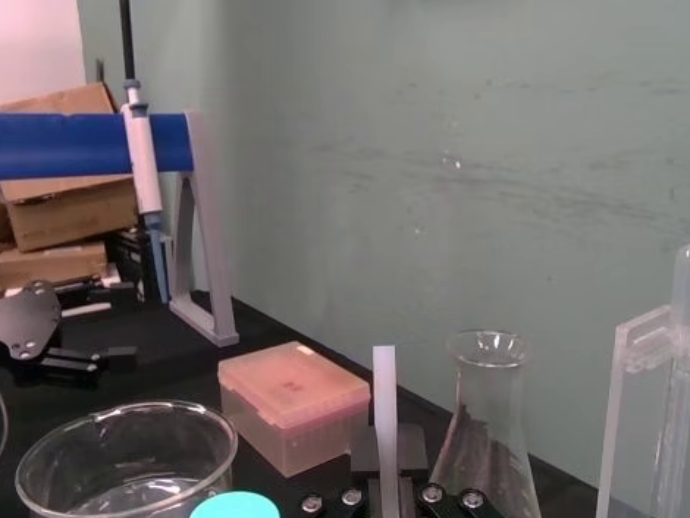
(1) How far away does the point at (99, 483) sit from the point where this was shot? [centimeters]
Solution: 30.4 centimeters
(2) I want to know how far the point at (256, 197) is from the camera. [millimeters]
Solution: 1378 millimeters
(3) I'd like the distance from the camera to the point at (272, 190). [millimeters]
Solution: 1305 millimeters
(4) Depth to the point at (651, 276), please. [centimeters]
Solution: 64.1 centimeters
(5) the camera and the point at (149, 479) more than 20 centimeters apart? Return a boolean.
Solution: true
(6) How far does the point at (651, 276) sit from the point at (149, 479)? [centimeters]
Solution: 56.3 centimeters
